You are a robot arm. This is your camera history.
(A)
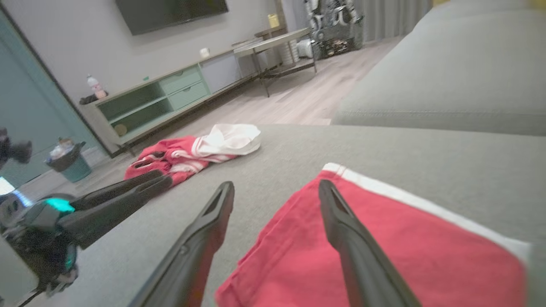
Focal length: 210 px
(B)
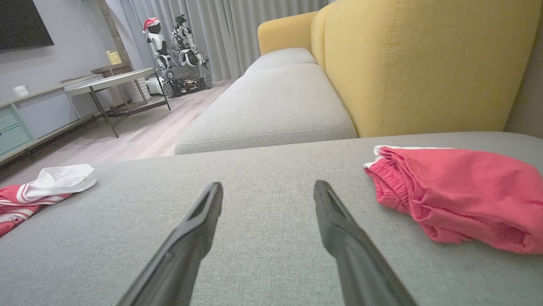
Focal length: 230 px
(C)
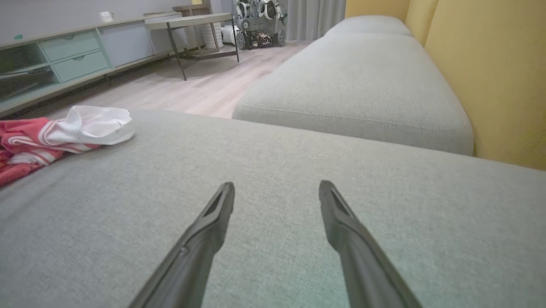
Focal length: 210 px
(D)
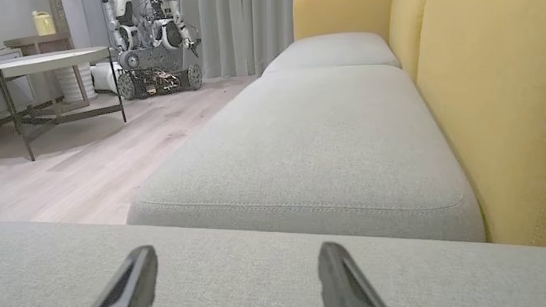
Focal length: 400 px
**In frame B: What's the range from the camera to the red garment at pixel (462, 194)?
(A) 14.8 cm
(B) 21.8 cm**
B

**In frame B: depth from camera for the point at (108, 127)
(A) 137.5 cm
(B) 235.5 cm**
B

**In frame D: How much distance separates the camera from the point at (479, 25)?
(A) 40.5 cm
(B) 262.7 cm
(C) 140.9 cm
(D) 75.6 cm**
D

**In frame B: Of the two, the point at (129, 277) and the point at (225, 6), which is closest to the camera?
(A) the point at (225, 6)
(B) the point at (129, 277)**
B

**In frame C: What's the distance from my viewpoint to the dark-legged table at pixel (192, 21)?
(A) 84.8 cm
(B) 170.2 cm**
B

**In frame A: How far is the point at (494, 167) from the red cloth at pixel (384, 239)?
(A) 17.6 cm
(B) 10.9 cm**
A

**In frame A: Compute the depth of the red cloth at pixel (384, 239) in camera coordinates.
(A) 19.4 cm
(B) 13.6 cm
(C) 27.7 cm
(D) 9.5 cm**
B

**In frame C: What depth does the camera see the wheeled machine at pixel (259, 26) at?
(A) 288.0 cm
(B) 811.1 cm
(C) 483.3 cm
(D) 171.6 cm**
A

